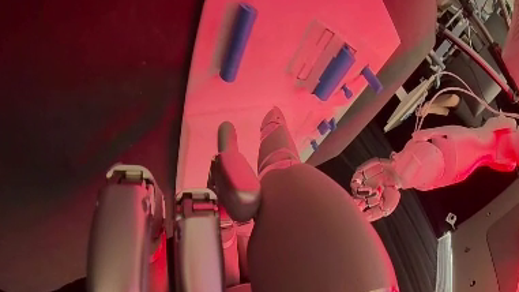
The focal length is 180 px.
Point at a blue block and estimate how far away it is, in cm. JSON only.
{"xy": [245, 14], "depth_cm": 10.4}
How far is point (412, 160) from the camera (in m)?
0.33
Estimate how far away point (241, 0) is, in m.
0.11
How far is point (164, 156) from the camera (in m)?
0.18
